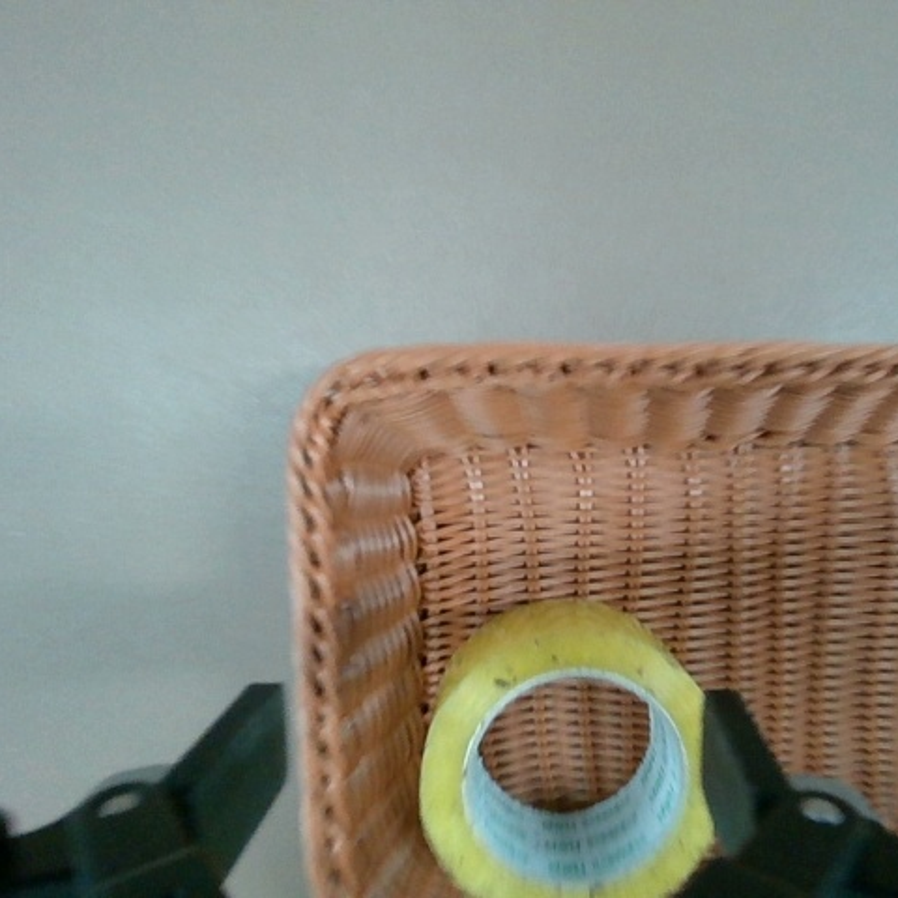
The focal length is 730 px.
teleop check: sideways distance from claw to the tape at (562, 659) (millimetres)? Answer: 17 millimetres to the right.
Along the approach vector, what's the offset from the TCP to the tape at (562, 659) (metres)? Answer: 0.069 metres.
